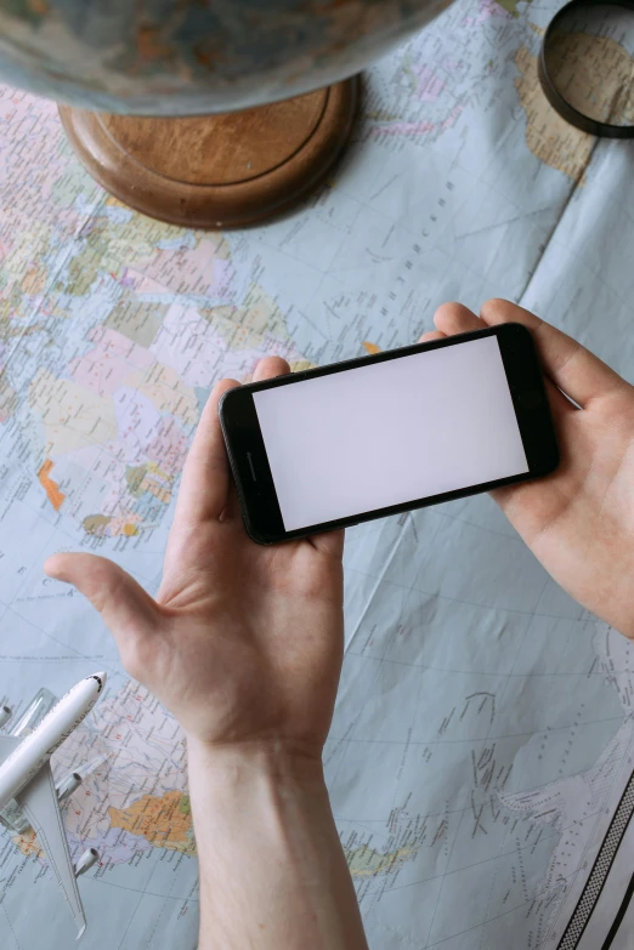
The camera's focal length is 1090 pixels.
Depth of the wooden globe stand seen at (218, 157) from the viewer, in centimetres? I'd estimate 56.9 centimetres.
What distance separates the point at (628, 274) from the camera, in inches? Looks like 24.2 inches.
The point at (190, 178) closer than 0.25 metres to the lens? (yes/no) no
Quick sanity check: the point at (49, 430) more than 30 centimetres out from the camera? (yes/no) yes
